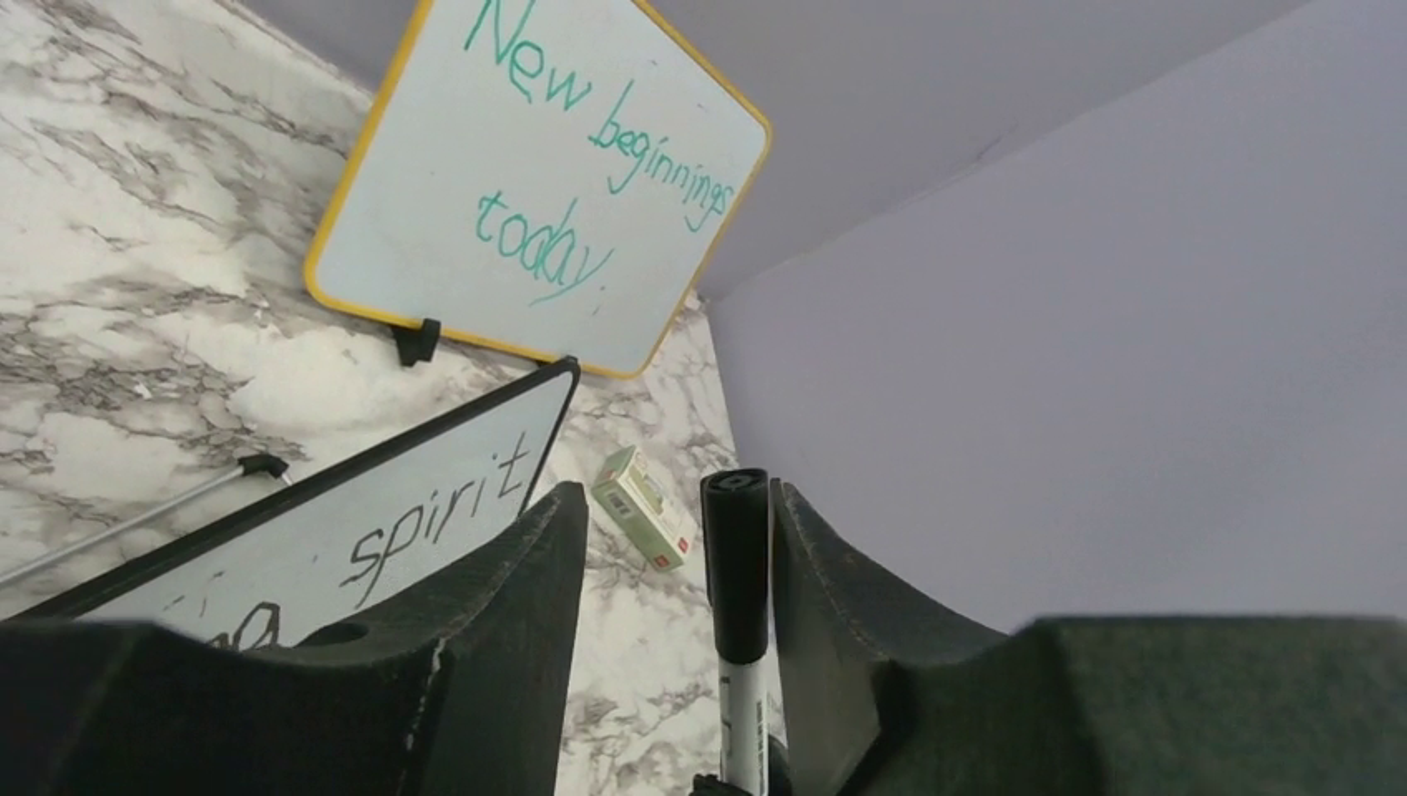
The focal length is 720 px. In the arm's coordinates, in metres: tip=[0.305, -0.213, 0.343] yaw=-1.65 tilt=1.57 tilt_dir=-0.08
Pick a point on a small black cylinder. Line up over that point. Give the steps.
Small black cylinder: pixel (735, 488)
Going straight down, the gripper lands at: (26, 753)
Error right in the picture ≈ -0.007 m, ignoring height (the point only appears right of the landing spot because of the viewpoint)
Error up in the picture ≈ -0.009 m, ignoring height (the point only appears above the landing spot because of the viewpoint)
Picture right, in the arm's axes = (cos(yaw), sin(yaw)) = (cos(-1.65), sin(-1.65)) = (-0.079, -0.997)
Picture up, in the arm's axes = (-sin(yaw), cos(yaw)) = (0.997, -0.079)
Move = error right * picture right + error up * picture up = -0.007 * (-0.079, -0.997) + (-0.009) * (0.997, -0.079) = (-0.008, 0.008) m
Goal = tip + move = (0.305, -0.213) + (-0.008, 0.008) = (0.297, -0.205) m
Distance to move = sqrt((-0.008)^2 + 0.008^2) = 0.011 m
Lined up already (within 0.02 m)? 0.011 < 0.02, so yes
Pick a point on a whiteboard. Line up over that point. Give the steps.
Whiteboard: pixel (555, 165)
Going straight down, the gripper lands at: (26, 753)
Error right in the picture ≈ 0.073 m
Error up in the picture ≈ 0.392 m
Picture right, in the arm's axes = (cos(yaw), sin(yaw)) = (cos(-1.65), sin(-1.65)) = (-0.079, -0.997)
Picture up, in the arm's axes = (-sin(yaw), cos(yaw)) = (0.997, -0.079)
Move = error right * picture right + error up * picture up = 0.073 * (-0.079, -0.997) + 0.392 * (0.997, -0.079) = (0.385, -0.104) m
Goal = tip + move = (0.305, -0.213) + (0.385, -0.104) = (0.690, -0.317) m
Distance to move = sqrt(0.385^2 + (-0.104)^2) = 0.399 m
Lined up already (within 0.02 m)? 0.399 >= 0.02, so no
